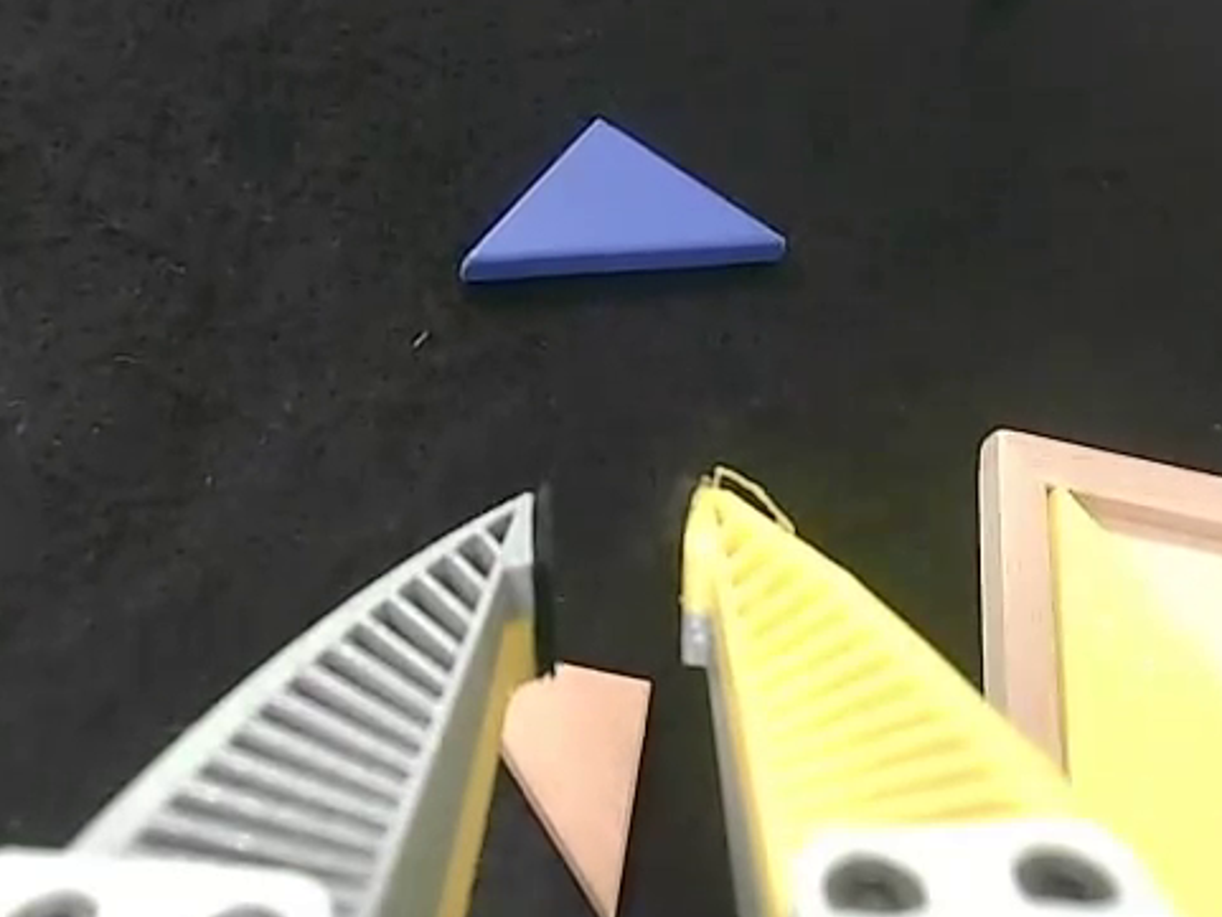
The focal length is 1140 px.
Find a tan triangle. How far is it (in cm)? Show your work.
Location: (575, 725)
Opposite edges: (520, 783), (631, 800)
Apparent size = sqrt((631 - 520)^2 + (800 - 783)^2) = 112 px
Actual size ≈ 1.7 cm
Distance from the camera = focal length * actual size / apparent size = 1140 * 1.7 / 112 = 17.3 cm
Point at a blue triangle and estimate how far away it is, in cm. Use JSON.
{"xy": [608, 209], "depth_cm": 23.3}
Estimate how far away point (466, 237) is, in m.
0.234
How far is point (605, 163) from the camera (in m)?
0.241
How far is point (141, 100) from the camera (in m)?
0.236
